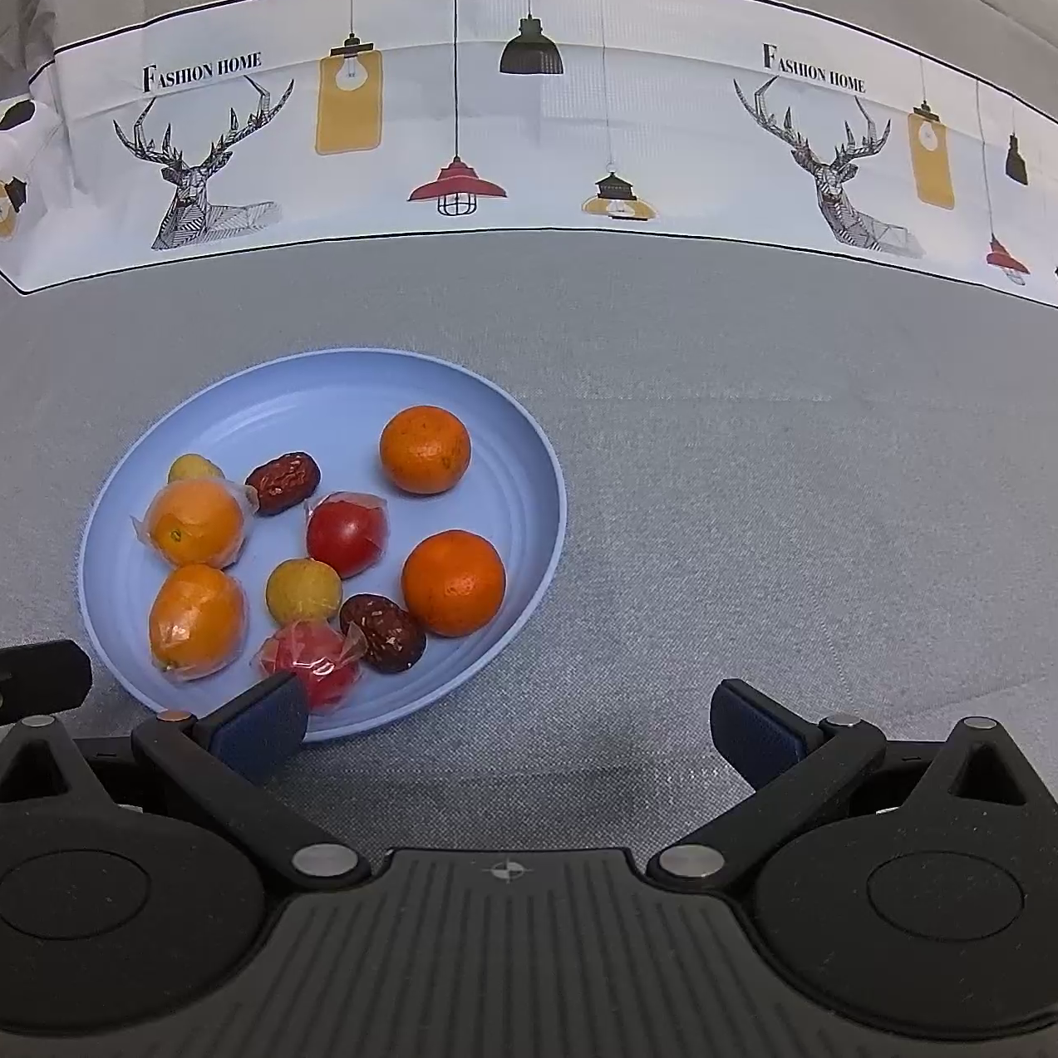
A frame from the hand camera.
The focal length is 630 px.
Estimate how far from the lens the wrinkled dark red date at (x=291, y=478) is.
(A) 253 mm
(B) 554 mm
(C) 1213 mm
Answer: A
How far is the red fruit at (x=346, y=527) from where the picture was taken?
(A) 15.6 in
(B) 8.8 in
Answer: B
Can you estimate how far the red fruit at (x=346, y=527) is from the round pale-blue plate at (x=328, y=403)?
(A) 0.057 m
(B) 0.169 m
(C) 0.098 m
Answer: C
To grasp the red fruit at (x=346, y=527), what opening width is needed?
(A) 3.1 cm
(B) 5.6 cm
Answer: A
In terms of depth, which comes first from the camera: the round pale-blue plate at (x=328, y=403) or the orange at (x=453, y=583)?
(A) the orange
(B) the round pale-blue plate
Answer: A
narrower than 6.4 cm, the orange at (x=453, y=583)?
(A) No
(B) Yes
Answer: B
